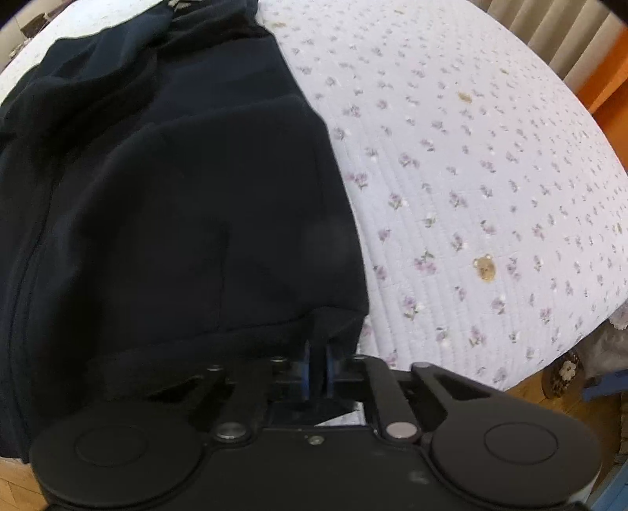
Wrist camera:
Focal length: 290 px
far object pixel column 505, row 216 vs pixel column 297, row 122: pixel column 505, row 216
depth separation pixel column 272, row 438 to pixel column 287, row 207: 5.1 inches
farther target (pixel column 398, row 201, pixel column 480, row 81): pixel column 480, row 81
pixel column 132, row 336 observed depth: 6.3 inches
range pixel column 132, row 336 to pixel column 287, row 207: 5.3 inches
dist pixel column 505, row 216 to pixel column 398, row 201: 4.8 inches
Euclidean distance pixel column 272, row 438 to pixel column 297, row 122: 8.0 inches
